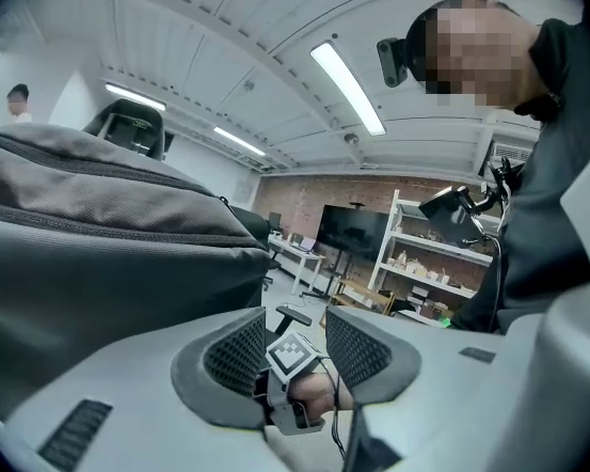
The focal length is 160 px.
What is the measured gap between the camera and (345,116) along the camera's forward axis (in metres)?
2.026

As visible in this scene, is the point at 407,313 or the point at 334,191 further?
the point at 334,191

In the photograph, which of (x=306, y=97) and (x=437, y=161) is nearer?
(x=306, y=97)

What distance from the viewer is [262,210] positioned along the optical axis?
5011mm

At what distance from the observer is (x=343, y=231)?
9.041 feet

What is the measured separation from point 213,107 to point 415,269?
434.9cm

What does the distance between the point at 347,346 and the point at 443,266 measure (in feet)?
8.988

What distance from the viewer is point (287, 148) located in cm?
364.9

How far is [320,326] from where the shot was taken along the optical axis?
2064 mm

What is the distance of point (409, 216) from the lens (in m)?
2.292

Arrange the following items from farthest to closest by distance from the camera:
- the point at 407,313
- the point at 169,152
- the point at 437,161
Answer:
the point at 169,152 > the point at 437,161 > the point at 407,313

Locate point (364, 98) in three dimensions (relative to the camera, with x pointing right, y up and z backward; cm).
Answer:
(67.4, 132.4, -119.4)

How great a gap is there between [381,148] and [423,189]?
1.029 metres

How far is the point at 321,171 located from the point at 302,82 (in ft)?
7.123

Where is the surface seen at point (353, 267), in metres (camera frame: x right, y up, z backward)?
(1.067, -0.580, -2.827)

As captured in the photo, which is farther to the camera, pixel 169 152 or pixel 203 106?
pixel 169 152

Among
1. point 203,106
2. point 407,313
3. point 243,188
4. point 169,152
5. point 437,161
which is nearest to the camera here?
point 407,313

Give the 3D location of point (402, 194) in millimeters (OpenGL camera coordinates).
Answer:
(1879, 704, -2456)

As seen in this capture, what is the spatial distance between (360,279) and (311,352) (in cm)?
280.7

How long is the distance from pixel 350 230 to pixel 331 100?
200.9 centimetres

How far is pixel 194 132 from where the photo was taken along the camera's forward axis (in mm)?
3470

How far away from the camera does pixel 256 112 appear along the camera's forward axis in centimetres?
246.4

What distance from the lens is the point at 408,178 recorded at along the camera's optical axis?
2419 millimetres
